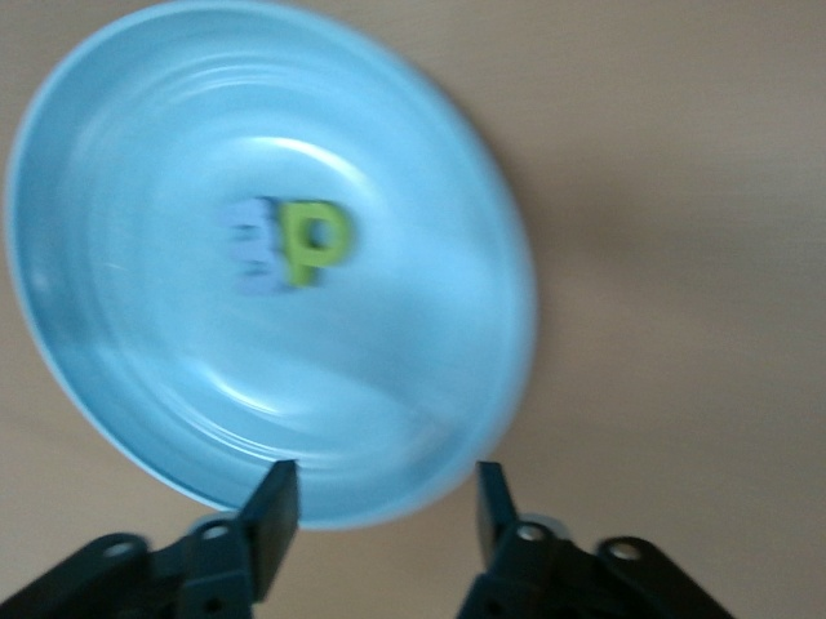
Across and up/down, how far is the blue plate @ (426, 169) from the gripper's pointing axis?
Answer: 1.3 cm right, then 11.0 cm up.
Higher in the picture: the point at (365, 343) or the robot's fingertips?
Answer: The point at (365, 343).
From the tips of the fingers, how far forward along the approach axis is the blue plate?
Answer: 1.0 cm.
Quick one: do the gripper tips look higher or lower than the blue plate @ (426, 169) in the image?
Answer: Lower.
